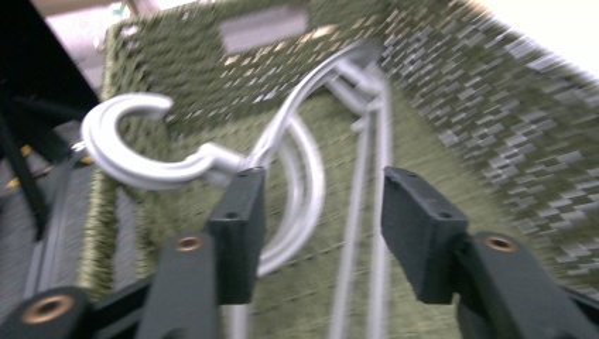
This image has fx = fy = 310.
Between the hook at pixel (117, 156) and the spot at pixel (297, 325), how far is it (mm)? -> 154 mm
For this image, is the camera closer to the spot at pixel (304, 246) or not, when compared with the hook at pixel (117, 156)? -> No
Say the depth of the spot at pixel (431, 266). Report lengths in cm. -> 7.7 cm
